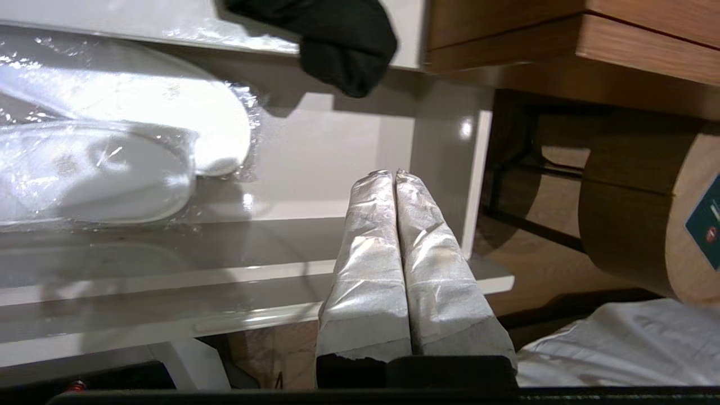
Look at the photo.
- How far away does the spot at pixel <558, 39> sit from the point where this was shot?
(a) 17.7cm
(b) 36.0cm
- (a) 17.7cm
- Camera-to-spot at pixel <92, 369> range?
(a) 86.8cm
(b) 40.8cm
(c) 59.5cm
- (c) 59.5cm
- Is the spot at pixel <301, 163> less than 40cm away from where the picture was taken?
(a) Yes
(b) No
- (b) No
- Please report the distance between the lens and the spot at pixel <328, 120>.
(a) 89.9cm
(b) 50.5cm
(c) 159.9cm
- (b) 50.5cm
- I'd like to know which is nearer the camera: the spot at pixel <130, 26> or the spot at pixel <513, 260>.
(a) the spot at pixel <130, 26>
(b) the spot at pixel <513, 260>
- (a) the spot at pixel <130, 26>
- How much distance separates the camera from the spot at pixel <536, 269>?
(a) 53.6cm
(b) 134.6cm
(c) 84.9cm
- (b) 134.6cm
